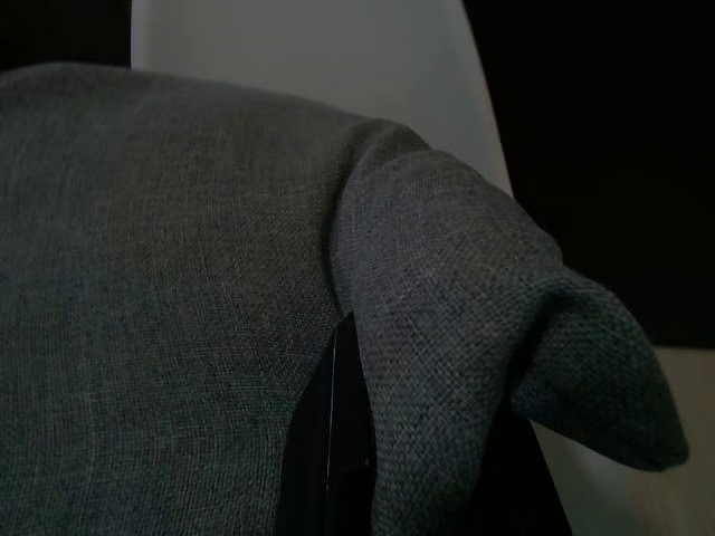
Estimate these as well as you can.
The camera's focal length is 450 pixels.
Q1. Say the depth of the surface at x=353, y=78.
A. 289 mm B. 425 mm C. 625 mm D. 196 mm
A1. B

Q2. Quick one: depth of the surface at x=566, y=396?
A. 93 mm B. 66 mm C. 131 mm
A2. B

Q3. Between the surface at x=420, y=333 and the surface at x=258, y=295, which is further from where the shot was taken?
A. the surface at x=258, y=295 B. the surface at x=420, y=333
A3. A

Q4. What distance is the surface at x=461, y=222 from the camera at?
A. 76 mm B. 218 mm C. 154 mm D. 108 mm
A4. A

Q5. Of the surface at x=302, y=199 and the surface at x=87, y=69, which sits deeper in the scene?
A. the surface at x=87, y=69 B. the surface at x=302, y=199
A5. A

